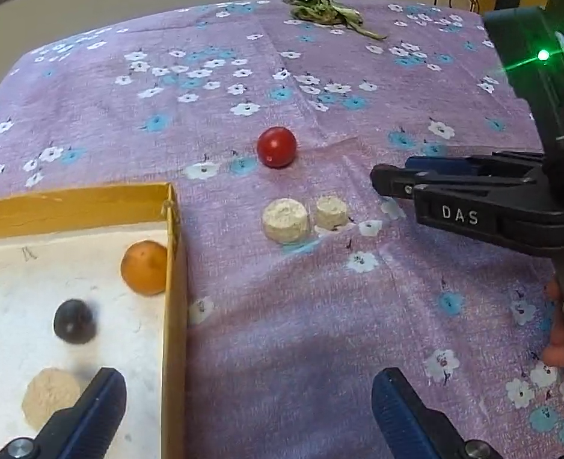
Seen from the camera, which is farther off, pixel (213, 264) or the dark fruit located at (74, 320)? pixel (213, 264)
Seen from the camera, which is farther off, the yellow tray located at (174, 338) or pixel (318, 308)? pixel (318, 308)
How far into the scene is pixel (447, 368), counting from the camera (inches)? 7.3 inches
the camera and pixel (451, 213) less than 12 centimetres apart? nope
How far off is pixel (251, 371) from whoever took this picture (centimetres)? 18.4 centimetres
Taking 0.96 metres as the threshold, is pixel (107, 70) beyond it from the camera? nope
